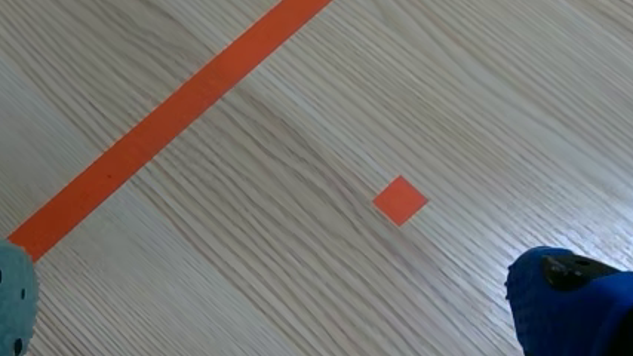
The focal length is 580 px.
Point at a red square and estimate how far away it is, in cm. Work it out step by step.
Pixel: (398, 199)
Endpoints: (386, 214), (414, 187)
Size in the image = √((414 - 386)² + (214 - 187)²) = 39 px
Actual size ≈ 1.9 cm
Depth = focal length × actual size / size in the image = 580 × 1.9 / 39 = 28.3 cm
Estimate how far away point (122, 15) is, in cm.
31.8
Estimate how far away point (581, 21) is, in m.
0.31
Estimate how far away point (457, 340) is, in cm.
26.4
